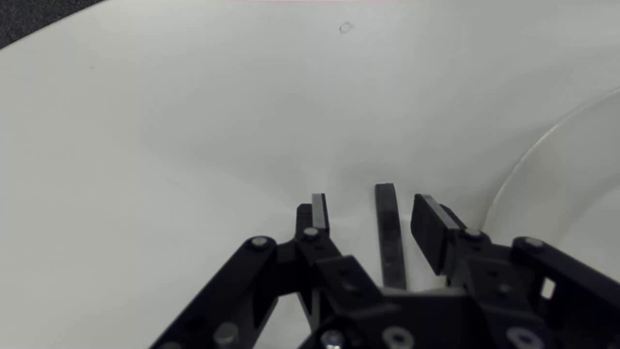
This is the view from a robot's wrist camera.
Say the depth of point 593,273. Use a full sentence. The z-distance from the camera to point 593,273 is 10.1 cm.
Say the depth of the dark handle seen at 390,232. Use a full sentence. The z-distance from the camera to the dark handle seen at 390,232 is 17.5 cm.
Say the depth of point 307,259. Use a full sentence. The z-distance from the camera to point 307,259 is 10.7 cm.
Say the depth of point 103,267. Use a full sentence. The z-distance from the camera to point 103,267 is 17.3 cm.
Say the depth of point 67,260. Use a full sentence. The z-distance from the camera to point 67,260 is 17.3 cm.
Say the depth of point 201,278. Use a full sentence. The z-distance from the camera to point 201,278 is 17.3 cm.
